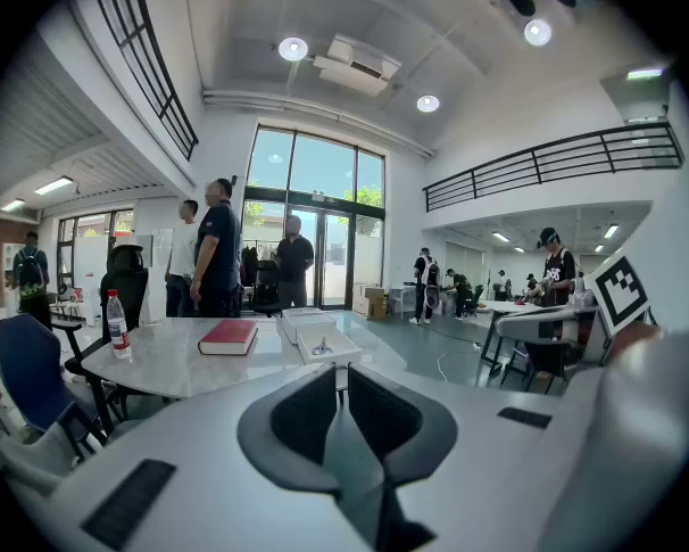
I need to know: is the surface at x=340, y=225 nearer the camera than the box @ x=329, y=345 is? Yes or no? No
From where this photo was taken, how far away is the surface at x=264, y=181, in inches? Maybe 126.9 inches.
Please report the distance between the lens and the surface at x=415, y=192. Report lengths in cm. I'd estimate 443.6 centimeters.
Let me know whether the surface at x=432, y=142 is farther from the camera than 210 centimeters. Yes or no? Yes
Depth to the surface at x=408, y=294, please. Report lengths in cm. I'd say 384.5 centimeters.
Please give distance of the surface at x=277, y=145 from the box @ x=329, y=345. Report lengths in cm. Best guess: 443.6 centimeters.
